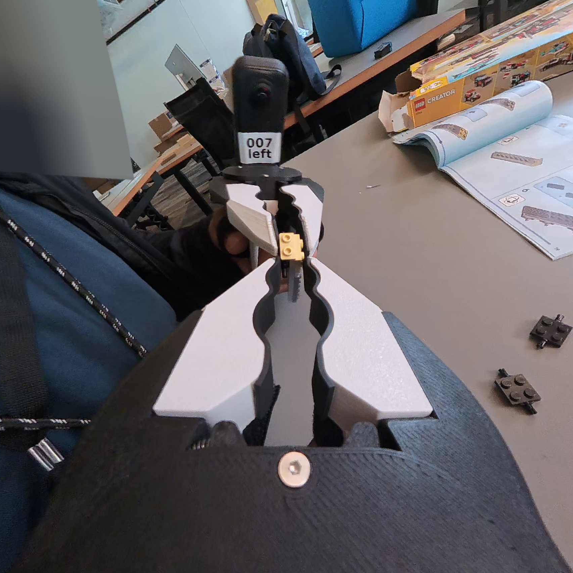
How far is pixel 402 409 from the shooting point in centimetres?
6.5

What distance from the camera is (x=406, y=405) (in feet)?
0.215

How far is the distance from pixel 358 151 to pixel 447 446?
536 millimetres

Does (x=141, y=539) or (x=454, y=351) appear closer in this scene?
(x=141, y=539)

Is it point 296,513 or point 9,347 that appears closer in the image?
point 296,513

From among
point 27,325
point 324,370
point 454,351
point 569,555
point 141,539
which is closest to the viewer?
point 141,539

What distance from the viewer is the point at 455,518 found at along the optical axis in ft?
0.146

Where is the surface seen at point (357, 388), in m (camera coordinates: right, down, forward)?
(0.019, 0.026, 0.069)

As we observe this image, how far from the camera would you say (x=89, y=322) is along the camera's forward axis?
0.193 meters

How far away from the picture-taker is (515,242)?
22.7cm

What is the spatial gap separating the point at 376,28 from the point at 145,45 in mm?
5668

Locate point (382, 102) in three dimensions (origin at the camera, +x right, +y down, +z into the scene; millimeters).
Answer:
(193, -364, 522)

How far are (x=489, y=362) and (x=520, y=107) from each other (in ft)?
1.024

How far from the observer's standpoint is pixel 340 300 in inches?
3.96

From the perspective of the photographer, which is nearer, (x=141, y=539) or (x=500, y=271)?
(x=141, y=539)

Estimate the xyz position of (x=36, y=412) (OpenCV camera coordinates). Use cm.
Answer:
(-12.9, 6.5, 14.6)

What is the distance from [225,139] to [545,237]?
1.580 m

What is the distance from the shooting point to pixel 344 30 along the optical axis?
1.169 meters

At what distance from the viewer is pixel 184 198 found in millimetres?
4160

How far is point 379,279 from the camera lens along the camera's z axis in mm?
273

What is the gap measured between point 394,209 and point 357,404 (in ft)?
1.060

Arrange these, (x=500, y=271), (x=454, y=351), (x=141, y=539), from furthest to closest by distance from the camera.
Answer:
1. (x=500, y=271)
2. (x=454, y=351)
3. (x=141, y=539)

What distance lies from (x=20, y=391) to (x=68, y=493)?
13.3cm
